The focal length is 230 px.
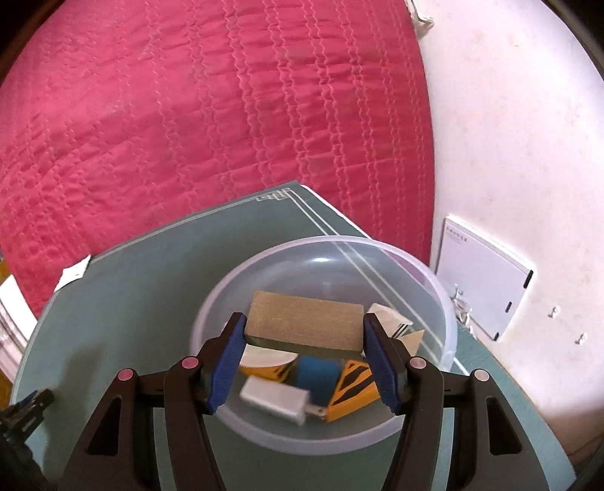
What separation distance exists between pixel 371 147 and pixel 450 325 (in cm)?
58.5

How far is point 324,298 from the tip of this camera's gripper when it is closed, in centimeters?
11.6

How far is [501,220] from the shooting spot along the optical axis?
516 millimetres

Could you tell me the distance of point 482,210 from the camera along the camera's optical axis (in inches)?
22.88

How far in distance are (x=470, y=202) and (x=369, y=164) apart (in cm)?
38.5

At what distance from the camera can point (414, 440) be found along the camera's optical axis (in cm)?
4.0

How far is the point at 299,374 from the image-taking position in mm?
153

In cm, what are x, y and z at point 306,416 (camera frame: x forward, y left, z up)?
(13.7, -0.3, -11.5)

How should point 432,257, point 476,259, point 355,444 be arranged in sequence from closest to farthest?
point 355,444 → point 476,259 → point 432,257

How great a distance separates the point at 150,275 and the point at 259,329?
339 mm

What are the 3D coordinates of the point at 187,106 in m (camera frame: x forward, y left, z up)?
(0.414, 0.271, 0.349)

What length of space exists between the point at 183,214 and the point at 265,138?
0.284m

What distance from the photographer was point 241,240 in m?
0.383

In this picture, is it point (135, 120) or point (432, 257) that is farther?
point (432, 257)

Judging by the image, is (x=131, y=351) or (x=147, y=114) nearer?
(x=131, y=351)

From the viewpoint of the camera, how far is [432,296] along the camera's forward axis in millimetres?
186

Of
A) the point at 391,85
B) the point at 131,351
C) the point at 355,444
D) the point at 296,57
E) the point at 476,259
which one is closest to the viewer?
the point at 355,444

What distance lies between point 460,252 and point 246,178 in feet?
2.533

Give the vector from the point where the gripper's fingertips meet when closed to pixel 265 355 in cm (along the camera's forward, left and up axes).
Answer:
(2.6, 2.8, -3.6)

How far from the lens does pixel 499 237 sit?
54.1 cm

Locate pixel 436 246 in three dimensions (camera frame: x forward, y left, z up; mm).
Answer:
(858, -562, 34)

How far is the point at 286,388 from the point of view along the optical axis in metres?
0.138

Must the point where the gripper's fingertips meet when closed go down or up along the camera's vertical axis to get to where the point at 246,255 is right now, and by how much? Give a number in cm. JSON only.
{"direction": "up", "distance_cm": 3.5}

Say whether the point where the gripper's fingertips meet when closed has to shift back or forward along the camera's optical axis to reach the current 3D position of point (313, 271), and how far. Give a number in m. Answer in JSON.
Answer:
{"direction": "forward", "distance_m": 0.143}

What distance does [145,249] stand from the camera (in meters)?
0.437

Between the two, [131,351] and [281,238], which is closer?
[131,351]

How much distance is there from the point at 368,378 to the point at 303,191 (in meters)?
0.450
